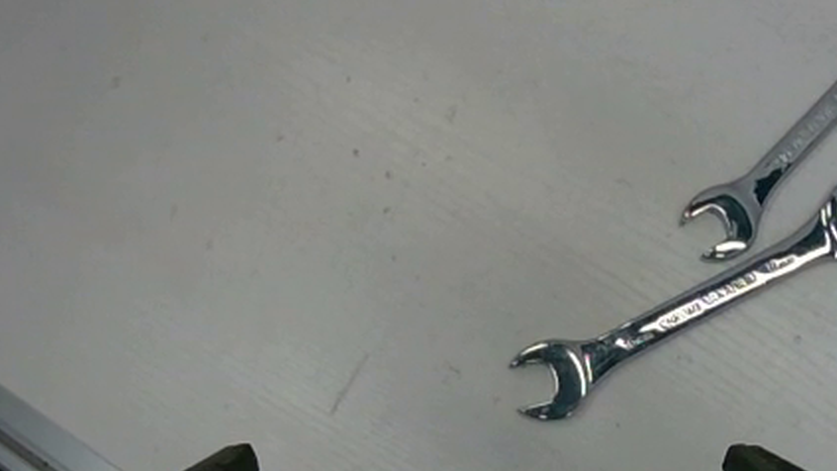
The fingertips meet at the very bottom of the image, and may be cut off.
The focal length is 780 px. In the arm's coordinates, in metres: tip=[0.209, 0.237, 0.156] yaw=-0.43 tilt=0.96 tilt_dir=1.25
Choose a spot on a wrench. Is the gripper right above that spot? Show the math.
Wrench: at (735, 202)
Where the gripper would land: (555, 449)
Gap right in the picture: about 0.074 m
Gap up in the picture: about 0.097 m
Picture right, in the arm's axes = (cos(yaw), sin(yaw)) = (cos(-0.43), sin(-0.43)) = (0.909, -0.417)
Picture up, in the arm's axes = (-sin(yaw), cos(yaw)) = (0.417, 0.909)
Move = gap right * picture right + gap up * picture up = 0.074 * (0.909, -0.417) + 0.097 * (0.417, 0.909) = (0.108, 0.057) m
New position = tip + move = (0.209, 0.237) + (0.108, 0.057) = (0.317, 0.294) m
Length of the move = sqrt(0.108^2 + 0.057^2) = 0.122 m
Lined up (within 0.02 m)? 0.122 >= 0.02, so no
